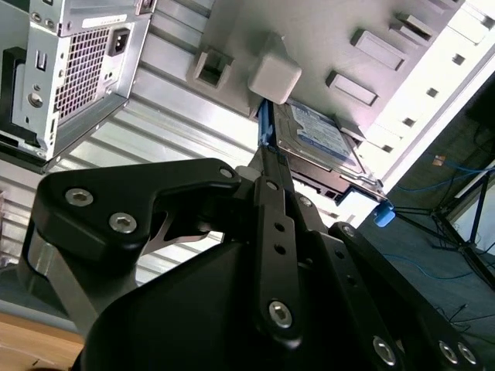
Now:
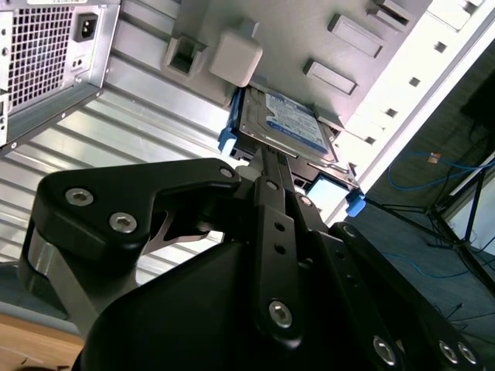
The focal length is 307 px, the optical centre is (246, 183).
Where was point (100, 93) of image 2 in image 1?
[126, 104]
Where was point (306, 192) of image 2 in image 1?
[337, 202]
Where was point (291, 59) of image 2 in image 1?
[314, 71]
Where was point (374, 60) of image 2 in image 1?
[395, 73]
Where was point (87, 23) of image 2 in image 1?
[119, 38]
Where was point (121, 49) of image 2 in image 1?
[148, 61]
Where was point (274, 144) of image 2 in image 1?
[308, 158]
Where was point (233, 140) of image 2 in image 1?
hidden
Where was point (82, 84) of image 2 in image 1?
[111, 95]
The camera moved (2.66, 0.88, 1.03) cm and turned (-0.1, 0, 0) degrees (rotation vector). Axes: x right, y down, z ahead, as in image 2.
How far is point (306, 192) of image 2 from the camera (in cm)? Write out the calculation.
Match in image 1: (337, 202)
Lens distortion: small
Corrected for the turn = (337, 202) rotated by (0.1, 0, 0) degrees = (337, 201)
Disparity in x = 337 - 306 = 31 px
Pixels from centre = 337 - 246 = 91 px
Depth = (focal length * move right - pixels from centre * move ahead) / disparity = (307 * 2.66 - 91 * 1.03) / 31 = (816.62 - 93.73) / 31 = 722.89 / 31 = 23.3 cm
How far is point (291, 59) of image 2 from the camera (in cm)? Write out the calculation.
Match in image 1: (314, 71)
Lens distortion: small
Corrected for the turn = (314, 71) rotated by (0.1, 0, 0) degrees = (314, 70)
Disparity in x = 314 - 291 = 23 px
Pixels from centre = 314 - 246 = 68 px
Depth = (focal length * move right - pixels from centre * move ahead) / disparity = (307 * 2.66 - 68 * 1.03) / 23 = (816.62 - 70.04) / 23 = 746.58 / 23 = 32.5 cm
